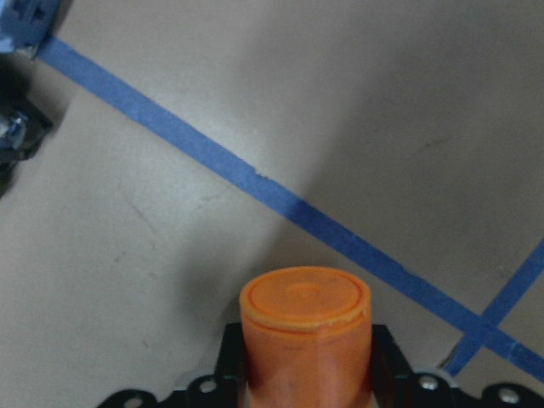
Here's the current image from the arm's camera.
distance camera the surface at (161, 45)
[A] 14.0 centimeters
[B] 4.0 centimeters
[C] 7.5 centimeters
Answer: A
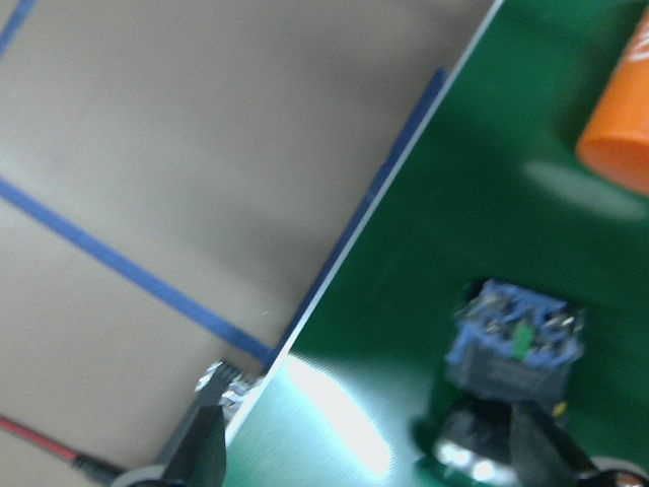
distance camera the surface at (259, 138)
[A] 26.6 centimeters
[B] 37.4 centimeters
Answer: A
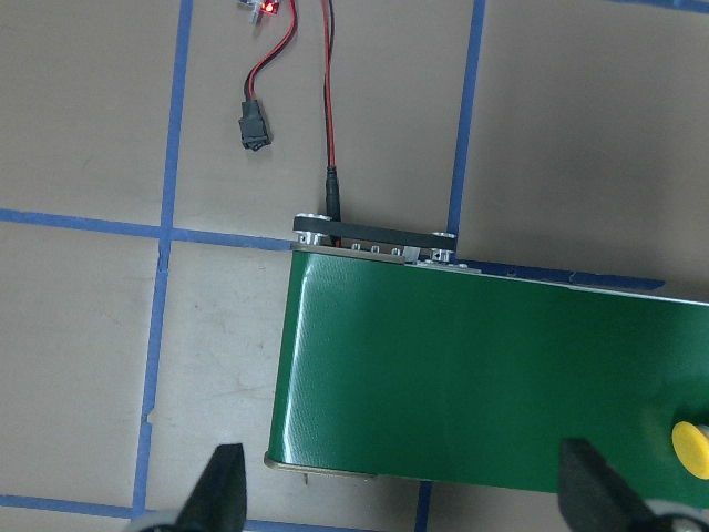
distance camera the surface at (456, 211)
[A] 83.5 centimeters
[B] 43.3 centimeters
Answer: B
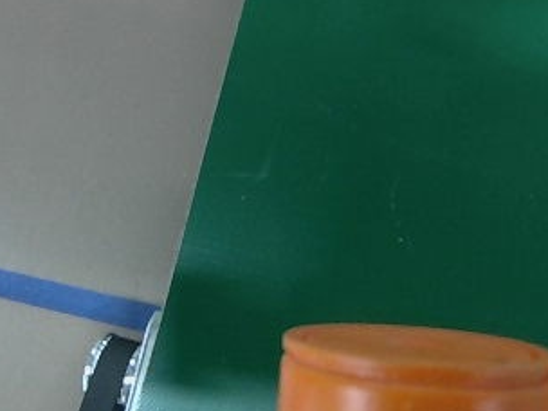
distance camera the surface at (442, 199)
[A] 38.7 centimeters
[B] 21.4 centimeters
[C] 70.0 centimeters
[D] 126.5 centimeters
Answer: B
